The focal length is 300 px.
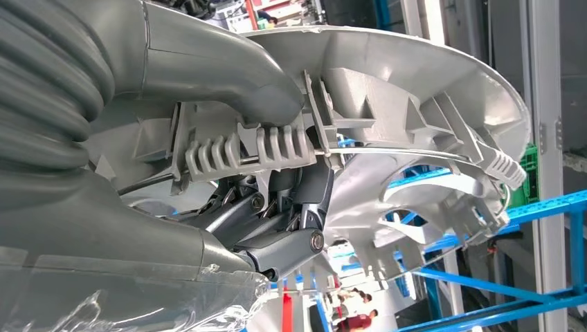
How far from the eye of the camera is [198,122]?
117mm

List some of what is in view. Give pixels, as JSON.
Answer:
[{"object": "wheel cover", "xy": [415, 104]}]
